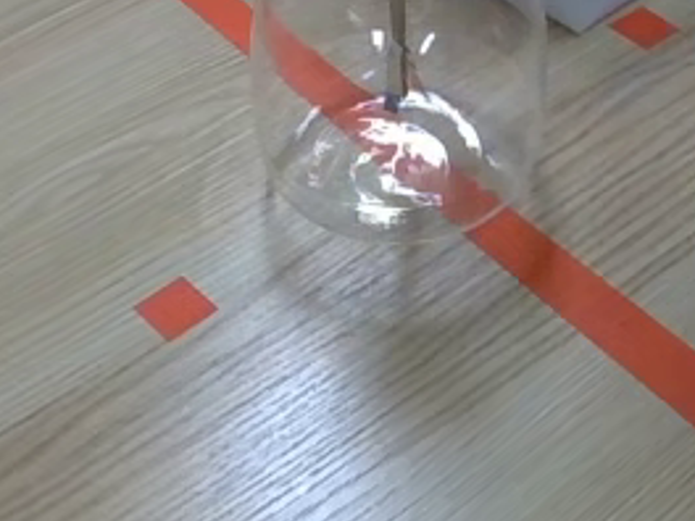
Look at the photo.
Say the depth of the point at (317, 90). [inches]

12.2 in from the camera.

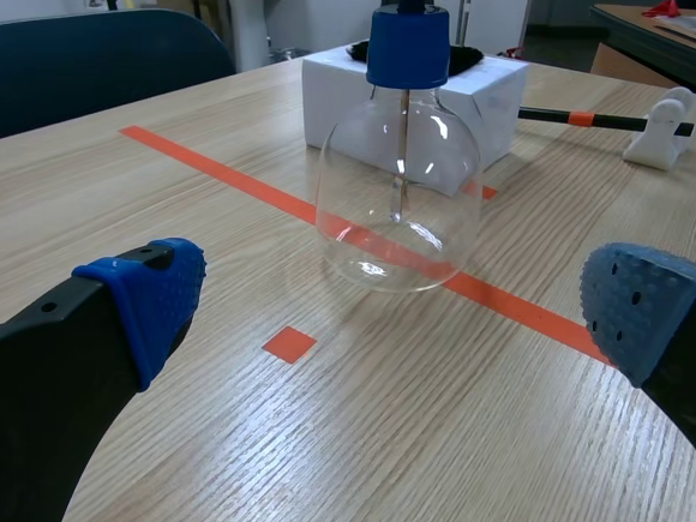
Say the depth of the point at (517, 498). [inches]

7.0 in from the camera.

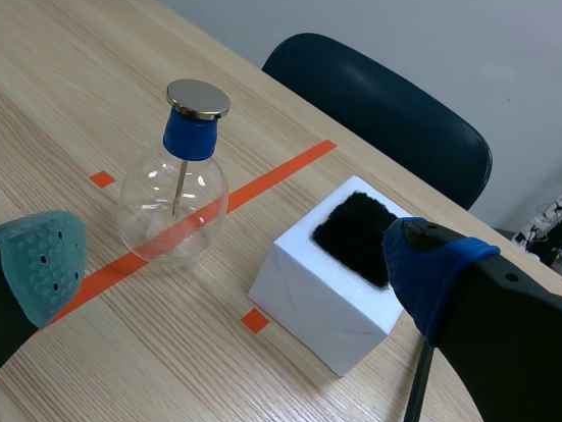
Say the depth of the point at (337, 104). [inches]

27.6 in from the camera.

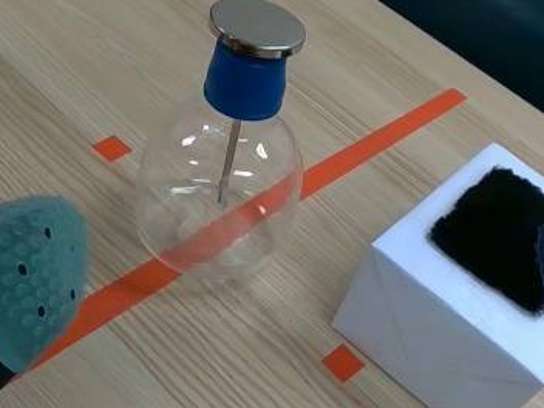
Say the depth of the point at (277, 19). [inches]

11.8 in from the camera.

